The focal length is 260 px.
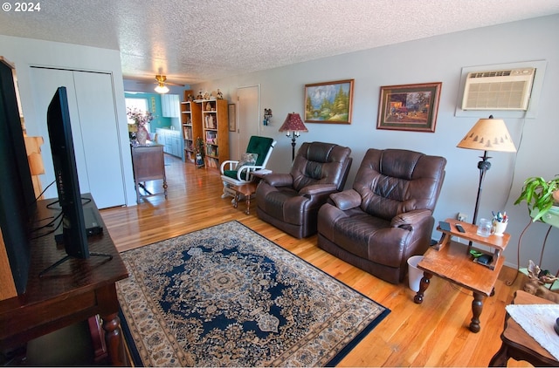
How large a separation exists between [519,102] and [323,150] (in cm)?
193

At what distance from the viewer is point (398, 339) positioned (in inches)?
66.5

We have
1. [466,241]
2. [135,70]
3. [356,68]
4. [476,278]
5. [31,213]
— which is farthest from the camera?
[135,70]

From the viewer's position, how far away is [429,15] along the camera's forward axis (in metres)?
2.22

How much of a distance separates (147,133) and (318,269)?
144 inches

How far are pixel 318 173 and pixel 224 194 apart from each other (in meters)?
1.89

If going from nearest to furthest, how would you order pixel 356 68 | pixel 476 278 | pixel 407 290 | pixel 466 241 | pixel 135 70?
1. pixel 476 278
2. pixel 407 290
3. pixel 466 241
4. pixel 356 68
5. pixel 135 70

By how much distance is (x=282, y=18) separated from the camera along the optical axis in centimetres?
235

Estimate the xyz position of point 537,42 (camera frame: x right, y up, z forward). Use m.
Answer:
(2.17, 1.19, 2.22)

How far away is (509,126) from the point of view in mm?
2395

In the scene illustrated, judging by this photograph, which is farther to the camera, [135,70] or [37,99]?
[135,70]

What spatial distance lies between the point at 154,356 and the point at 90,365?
0.47 metres

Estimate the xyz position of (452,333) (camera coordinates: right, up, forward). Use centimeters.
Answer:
(115, -99, 175)

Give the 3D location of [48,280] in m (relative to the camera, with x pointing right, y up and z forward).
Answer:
(-0.87, -0.36, 1.00)

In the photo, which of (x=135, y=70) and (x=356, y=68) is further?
(x=135, y=70)

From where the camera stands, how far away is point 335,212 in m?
2.66

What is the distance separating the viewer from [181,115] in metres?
7.83

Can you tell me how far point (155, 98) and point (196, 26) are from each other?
25.1 ft

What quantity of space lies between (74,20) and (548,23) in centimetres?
411

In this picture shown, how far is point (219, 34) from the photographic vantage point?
283 centimetres

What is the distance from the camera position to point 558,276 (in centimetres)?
210

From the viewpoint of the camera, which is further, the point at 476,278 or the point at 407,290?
the point at 407,290

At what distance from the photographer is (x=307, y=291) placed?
2133mm
